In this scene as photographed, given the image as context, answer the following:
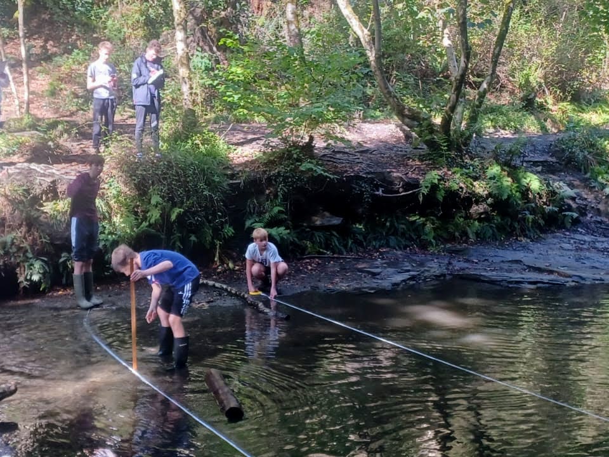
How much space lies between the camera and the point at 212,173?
11.4 m

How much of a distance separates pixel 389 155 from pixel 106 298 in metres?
7.25

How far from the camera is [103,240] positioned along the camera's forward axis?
10297mm

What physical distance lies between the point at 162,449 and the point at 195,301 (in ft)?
15.4

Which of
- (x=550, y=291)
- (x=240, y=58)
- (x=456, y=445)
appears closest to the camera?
(x=456, y=445)

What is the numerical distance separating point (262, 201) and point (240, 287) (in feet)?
6.44

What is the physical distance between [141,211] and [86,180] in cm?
207

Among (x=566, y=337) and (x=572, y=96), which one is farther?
(x=572, y=96)

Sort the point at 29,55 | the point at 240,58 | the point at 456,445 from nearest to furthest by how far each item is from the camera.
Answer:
the point at 456,445 → the point at 240,58 → the point at 29,55

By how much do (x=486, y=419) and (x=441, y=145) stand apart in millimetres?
9279

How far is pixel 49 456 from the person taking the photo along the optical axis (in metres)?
5.14

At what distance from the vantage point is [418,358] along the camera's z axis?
7.47m

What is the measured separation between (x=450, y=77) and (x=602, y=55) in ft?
18.0

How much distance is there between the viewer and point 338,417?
5.96 m

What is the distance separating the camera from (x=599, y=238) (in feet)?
48.8

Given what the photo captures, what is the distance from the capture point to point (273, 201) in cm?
1200

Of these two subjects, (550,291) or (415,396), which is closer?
(415,396)

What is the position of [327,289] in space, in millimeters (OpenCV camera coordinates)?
(360, 977, 10769)

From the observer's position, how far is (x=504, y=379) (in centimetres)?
686

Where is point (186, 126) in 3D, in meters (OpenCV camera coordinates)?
(-2.22, -1.92, 12.79)

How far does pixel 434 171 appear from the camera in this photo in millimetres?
13719

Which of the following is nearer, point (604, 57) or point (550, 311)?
point (550, 311)

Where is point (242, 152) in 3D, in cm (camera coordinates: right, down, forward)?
(-122, -151, 1340)
